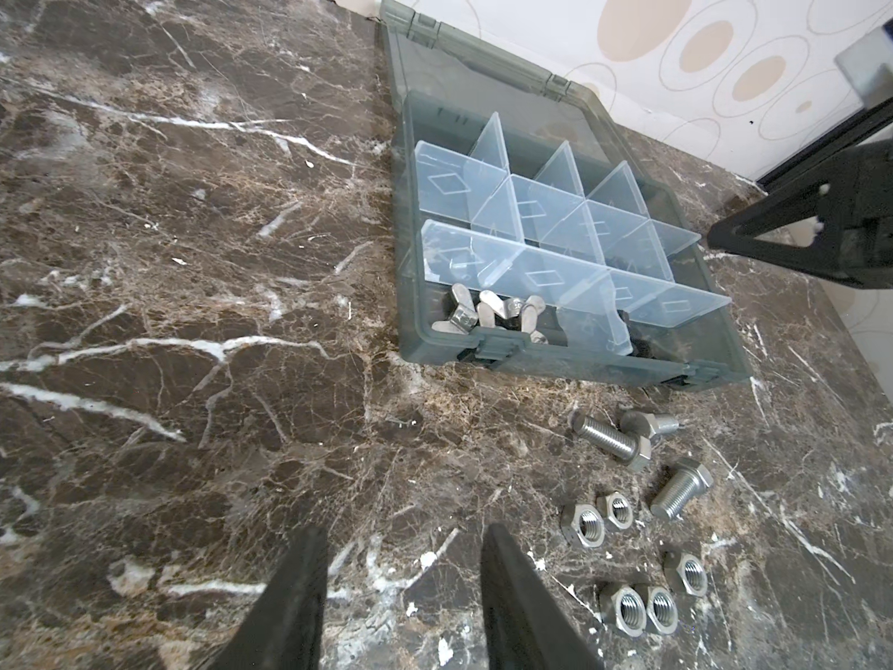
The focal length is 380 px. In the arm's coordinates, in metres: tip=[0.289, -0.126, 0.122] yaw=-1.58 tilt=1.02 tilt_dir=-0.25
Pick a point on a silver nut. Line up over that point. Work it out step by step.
Silver nut: pixel (580, 517)
Spot straight below the gripper: (319, 549)
Gap right in the image ~ 0.170 m
Gap up in the image ~ 0.018 m
Image right, in the arm's axes = (cos(yaw), sin(yaw)) = (cos(-1.58), sin(-1.58)) = (-0.009, -1.000)
Image up, in the arm's axes = (-sin(yaw), cos(yaw)) = (1.000, -0.009)
Move = gap right * image right + gap up * image up = 0.170 * (-0.009, -1.000) + 0.018 * (1.000, -0.009) = (0.016, -0.170) m
New position = tip + move = (0.289, -0.126) + (0.016, -0.170) = (0.305, -0.296) m
Distance to move = sqrt(0.016**2 + (-0.170)**2) = 0.171 m
Lined up before the move (within 0.02 m)? 0.171 >= 0.02, so no
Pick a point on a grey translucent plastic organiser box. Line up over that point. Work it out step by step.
Grey translucent plastic organiser box: pixel (569, 229)
Spot straight below the gripper: (319, 549)
Gap right in the image ~ 0.174 m
Gap up in the image ~ 0.218 m
Image right, in the arm's axes = (cos(yaw), sin(yaw)) = (cos(-1.58), sin(-1.58)) = (-0.009, -1.000)
Image up, in the arm's axes = (-sin(yaw), cos(yaw)) = (1.000, -0.009)
Move = gap right * image right + gap up * image up = 0.174 * (-0.009, -1.000) + 0.218 * (1.000, -0.009) = (0.216, -0.176) m
New position = tip + move = (0.289, -0.126) + (0.216, -0.176) = (0.505, -0.302) m
Distance to move = sqrt(0.216**2 + (-0.176)**2) = 0.279 m
Lined up before the move (within 0.02 m)? 0.279 >= 0.02, so no
